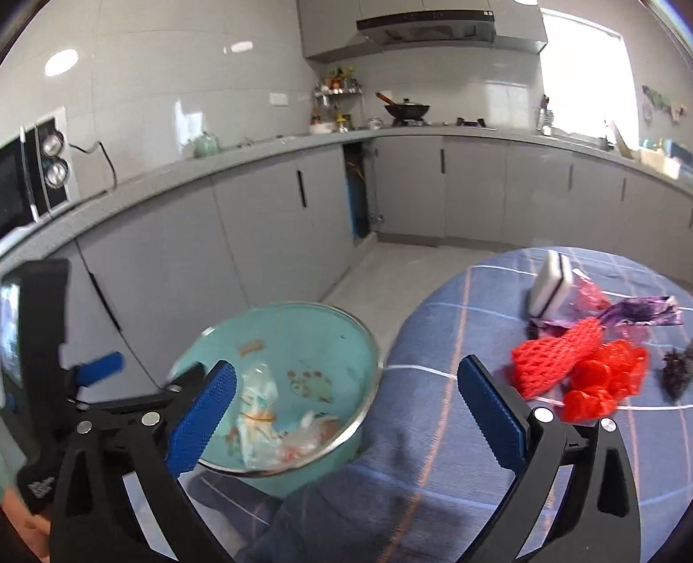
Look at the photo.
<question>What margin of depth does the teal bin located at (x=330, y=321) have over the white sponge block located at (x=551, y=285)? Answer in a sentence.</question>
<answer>The extra depth of the teal bin located at (x=330, y=321) over the white sponge block located at (x=551, y=285) is 111 millimetres.</answer>
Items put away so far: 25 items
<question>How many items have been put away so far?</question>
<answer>So far, 25 items have been put away.</answer>
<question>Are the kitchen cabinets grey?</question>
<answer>Yes, the kitchen cabinets are grey.</answer>
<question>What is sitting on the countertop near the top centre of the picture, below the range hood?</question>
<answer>It is a black wok with a handle.</answer>
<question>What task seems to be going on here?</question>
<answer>Clearing items from the table into a basin</answer>
